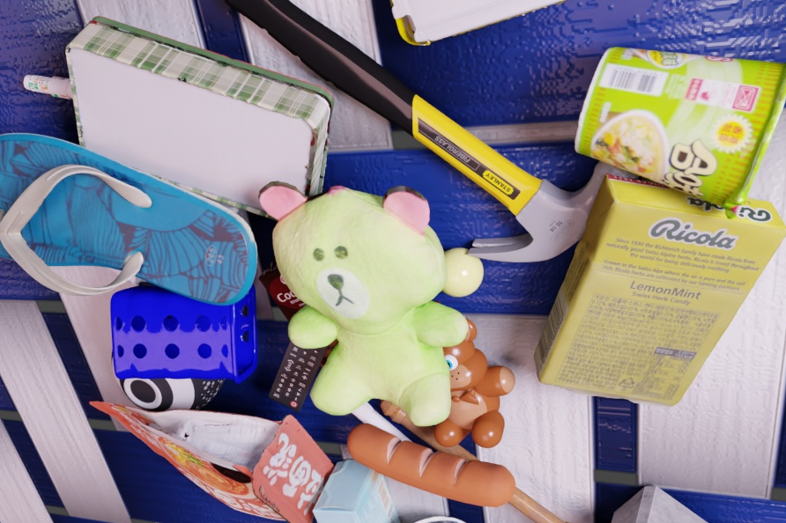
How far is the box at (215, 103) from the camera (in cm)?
63.8
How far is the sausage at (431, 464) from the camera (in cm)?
73.4
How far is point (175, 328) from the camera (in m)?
0.697
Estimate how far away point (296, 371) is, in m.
0.728
